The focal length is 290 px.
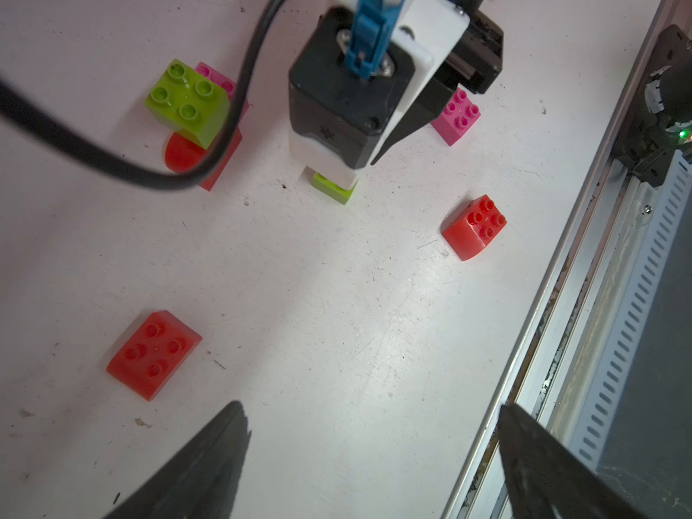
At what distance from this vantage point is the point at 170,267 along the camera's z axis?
0.215 metres

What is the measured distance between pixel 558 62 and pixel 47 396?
514 millimetres

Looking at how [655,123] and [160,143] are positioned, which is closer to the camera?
[160,143]

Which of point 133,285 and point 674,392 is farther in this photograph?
point 674,392

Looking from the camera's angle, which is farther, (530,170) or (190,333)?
(530,170)

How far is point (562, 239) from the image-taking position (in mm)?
281

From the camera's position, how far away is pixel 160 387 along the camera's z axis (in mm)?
195

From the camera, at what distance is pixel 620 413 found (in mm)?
271

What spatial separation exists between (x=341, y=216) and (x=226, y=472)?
18.0 centimetres

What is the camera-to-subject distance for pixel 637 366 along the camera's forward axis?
27.9 centimetres

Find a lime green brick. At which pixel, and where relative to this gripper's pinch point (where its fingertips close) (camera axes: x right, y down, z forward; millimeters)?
(186, 100), offset (-97, -134, 76)

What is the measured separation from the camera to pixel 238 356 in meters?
0.218

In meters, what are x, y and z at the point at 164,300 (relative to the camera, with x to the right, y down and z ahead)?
(-0.125, 0.026, 0.213)

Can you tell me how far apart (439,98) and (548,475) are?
159mm

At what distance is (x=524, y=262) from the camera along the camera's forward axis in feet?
0.885

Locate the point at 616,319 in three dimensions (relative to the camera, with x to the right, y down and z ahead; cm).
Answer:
(28.2, 5.8, 28.0)

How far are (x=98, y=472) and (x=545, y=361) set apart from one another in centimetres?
35.6

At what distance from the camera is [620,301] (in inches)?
11.14
